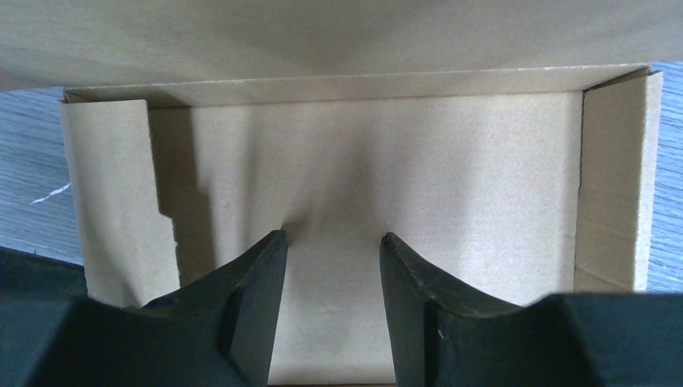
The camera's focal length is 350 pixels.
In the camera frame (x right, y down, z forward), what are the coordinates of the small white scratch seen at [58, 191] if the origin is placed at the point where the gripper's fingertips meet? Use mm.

(-120, -21, 3)

